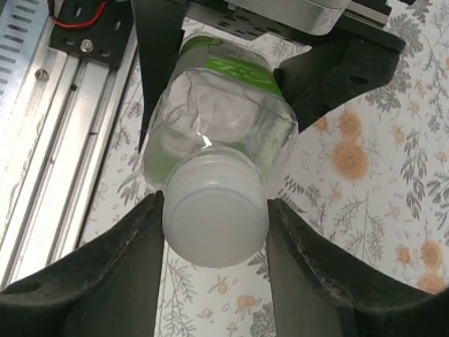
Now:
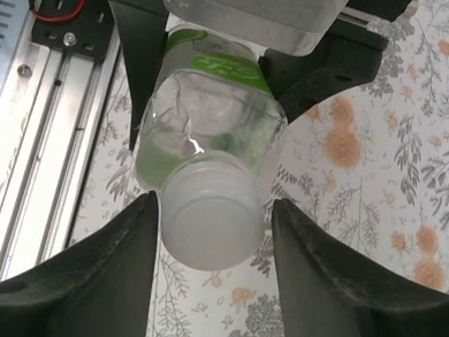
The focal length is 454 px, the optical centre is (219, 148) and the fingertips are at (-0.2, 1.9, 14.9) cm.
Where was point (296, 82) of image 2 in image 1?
[310, 85]
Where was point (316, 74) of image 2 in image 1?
[331, 75]
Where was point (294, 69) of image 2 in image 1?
[308, 75]
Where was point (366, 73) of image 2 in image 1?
[382, 74]
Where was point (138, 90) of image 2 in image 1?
[151, 86]
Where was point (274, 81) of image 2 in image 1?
[288, 89]
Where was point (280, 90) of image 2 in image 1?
[293, 96]
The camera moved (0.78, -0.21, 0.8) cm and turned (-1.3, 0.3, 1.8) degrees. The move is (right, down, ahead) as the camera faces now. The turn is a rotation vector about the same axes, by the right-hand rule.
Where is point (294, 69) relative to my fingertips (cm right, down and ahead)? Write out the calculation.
Match in image 1: (308, 75)
Lens distortion: small
With the camera's turn undone = (308, 75) rotated by (1.3, -0.3, -1.8) degrees = (303, 62)
Parallax in x = 303 − 294 = 9 px, too small to triangulate
Depth ≈ 19.2 cm
Right of the camera = (x − centre x) × depth / focal length = (294 − 219) × 19.2 / 454 = 3.2 cm
Down from the camera = (y − centre y) × depth / focal length = (69 − 148) × 19.2 / 454 = -3.3 cm
Offset = (right, down, depth) − fingertips = (3.2, -3.3, 19.2) − (-0.2, 1.9, 14.9) = (3.4, -5.2, 4.3) cm
Would closing now pinch that exact spot? no
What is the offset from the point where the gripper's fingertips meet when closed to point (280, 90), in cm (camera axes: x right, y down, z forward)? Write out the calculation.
Match in image 1: (293, 96)
Lens distortion: small
With the camera's turn undone = (293, 96) rotated by (1.3, -0.3, -1.8) degrees = (289, 83)
Parallax in x = 289 − 280 = 9 px, too small to triangulate
Depth ≈ 20.4 cm
Right of the camera = (x − centre x) × depth / focal length = (280 − 219) × 20.4 / 454 = 2.7 cm
Down from the camera = (y − centre y) × depth / focal length = (90 − 148) × 20.4 / 454 = -2.6 cm
Offset = (right, down, depth) − fingertips = (2.7, -2.6, 20.4) − (-0.2, 1.9, 14.9) = (2.9, -4.5, 5.5) cm
Would closing now pinch that exact spot? no
